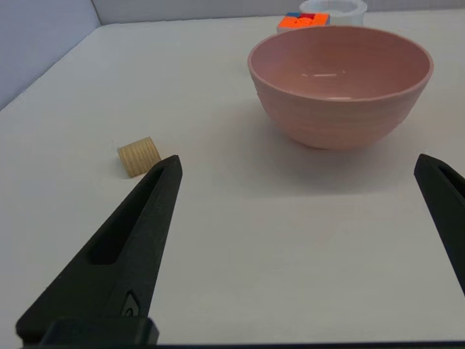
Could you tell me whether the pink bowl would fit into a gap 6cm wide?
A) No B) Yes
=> A)
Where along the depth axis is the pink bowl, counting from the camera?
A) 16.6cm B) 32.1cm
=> B)
